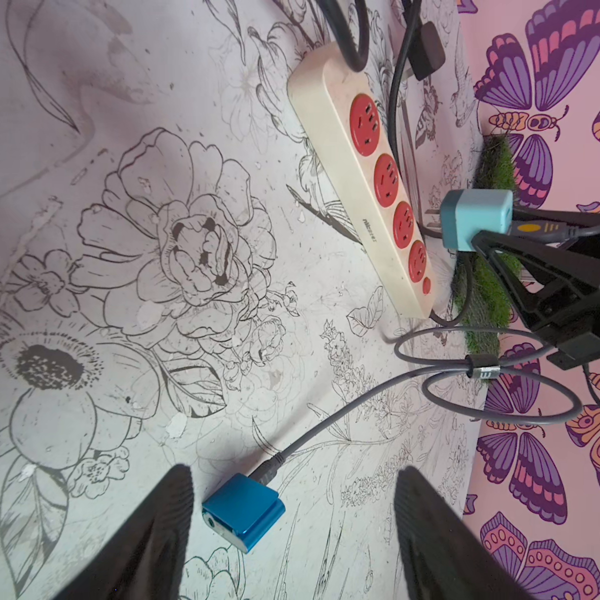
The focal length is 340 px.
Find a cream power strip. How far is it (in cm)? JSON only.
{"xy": [328, 92], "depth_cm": 20.0}
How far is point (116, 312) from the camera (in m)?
0.148
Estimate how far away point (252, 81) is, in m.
0.192
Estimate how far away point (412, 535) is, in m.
0.083
